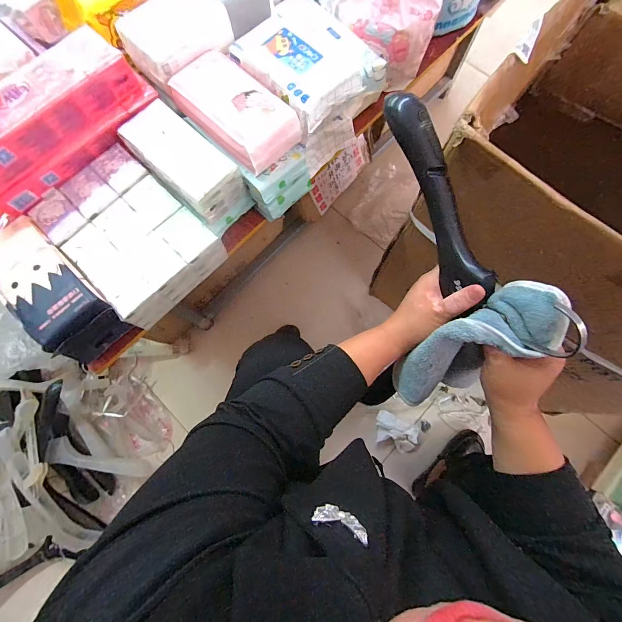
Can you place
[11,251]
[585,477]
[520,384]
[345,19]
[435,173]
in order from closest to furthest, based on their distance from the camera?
[520,384] < [435,173] < [11,251] < [345,19] < [585,477]

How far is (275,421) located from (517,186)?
0.370 m

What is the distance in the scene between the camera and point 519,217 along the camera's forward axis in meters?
0.373

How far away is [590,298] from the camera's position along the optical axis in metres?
0.394

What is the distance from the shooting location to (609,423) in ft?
2.723

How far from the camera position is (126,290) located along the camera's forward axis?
416 mm

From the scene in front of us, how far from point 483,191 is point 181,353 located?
2.731 ft

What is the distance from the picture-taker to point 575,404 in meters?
0.667

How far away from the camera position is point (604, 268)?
346 mm

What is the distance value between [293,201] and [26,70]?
371 mm

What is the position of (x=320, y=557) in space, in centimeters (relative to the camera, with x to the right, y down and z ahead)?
(0.8, 21.8, 27.7)

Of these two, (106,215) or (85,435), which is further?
(85,435)

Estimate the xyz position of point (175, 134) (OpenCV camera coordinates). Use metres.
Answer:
(-0.184, -0.239, 0.428)

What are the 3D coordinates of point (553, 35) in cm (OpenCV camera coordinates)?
(33.2, -37.6, 42.9)

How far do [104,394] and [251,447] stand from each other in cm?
73.0

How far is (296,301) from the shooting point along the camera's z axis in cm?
95.8

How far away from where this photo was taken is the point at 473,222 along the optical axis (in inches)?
16.90

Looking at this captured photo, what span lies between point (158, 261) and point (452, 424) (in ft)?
2.762

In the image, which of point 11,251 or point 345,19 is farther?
point 345,19

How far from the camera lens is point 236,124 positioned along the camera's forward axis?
0.402 m

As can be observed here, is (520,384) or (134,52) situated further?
(134,52)

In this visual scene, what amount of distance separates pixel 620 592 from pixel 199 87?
0.738m

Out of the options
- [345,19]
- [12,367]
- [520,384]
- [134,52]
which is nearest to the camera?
[520,384]
